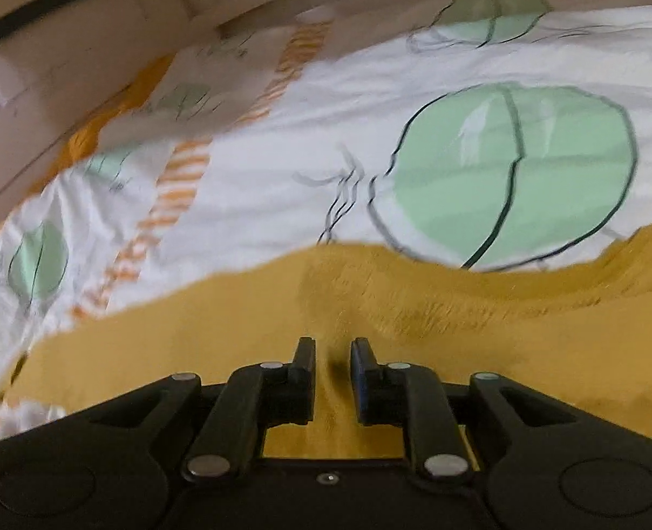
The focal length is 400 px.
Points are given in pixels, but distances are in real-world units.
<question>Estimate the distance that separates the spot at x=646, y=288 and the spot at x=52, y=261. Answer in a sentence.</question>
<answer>They're about 67.7 cm apart.</answer>
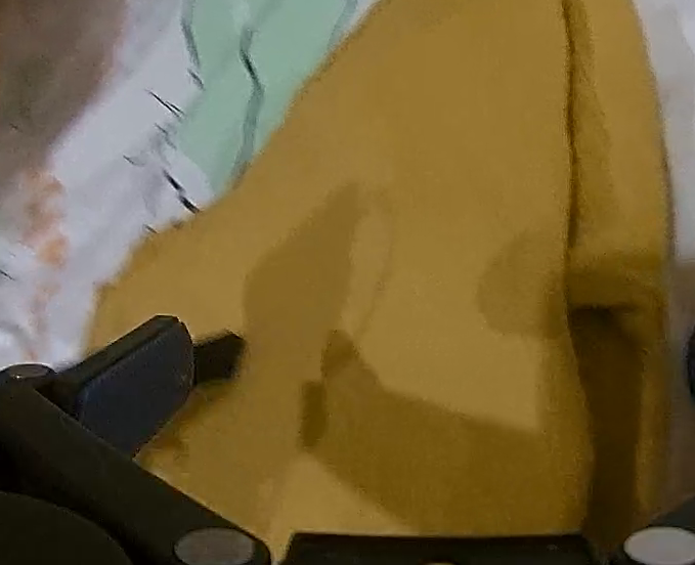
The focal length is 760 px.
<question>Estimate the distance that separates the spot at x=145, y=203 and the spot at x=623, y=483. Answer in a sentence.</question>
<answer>They're about 43.5 cm apart.</answer>
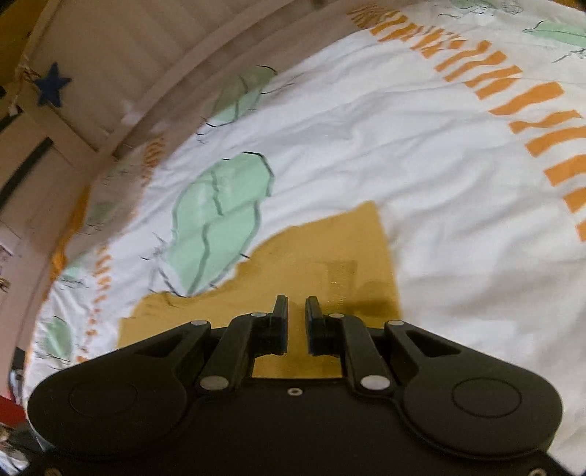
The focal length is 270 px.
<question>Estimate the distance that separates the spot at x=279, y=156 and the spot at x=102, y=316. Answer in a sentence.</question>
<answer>They're about 47.8 cm apart.</answer>
